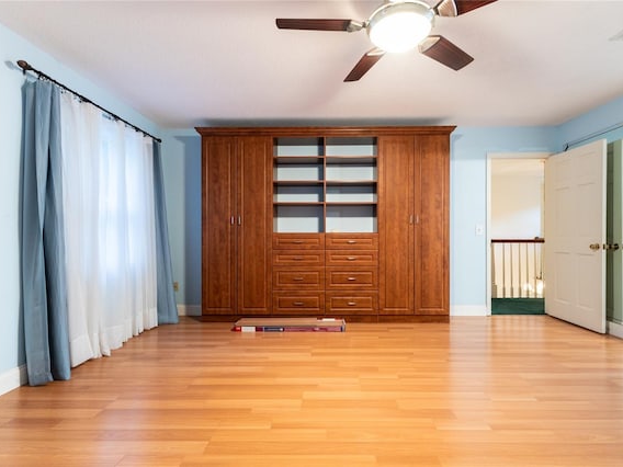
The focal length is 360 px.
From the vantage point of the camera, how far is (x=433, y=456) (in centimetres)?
165

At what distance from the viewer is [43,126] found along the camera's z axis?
2.66 meters

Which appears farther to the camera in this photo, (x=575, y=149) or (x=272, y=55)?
(x=575, y=149)

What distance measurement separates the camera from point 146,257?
406 centimetres

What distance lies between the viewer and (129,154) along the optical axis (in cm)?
391

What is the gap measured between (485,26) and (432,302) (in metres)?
2.94

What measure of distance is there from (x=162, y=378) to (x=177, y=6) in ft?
8.18

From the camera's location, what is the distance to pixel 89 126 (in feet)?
10.4

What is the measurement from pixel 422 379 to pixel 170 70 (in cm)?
319

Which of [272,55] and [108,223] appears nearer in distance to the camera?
[272,55]

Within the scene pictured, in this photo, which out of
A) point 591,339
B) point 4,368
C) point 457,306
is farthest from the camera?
point 457,306

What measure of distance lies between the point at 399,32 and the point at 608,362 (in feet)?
9.99

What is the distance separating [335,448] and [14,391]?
2.19 meters

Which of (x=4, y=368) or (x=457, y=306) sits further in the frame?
(x=457, y=306)

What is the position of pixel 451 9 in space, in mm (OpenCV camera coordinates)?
(732, -1171, 1869)

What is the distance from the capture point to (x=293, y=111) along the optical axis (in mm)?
4093

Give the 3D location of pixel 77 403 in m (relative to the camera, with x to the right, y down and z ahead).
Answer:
(-1.42, 1.04, 2.27)

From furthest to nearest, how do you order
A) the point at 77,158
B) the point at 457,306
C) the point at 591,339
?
the point at 457,306
the point at 591,339
the point at 77,158

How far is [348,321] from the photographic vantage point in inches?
172

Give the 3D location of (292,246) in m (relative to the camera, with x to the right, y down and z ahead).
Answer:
(-0.23, 0.15, 4.42)

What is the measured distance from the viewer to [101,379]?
2.67 metres

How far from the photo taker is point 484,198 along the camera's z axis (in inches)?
187

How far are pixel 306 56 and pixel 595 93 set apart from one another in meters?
2.97
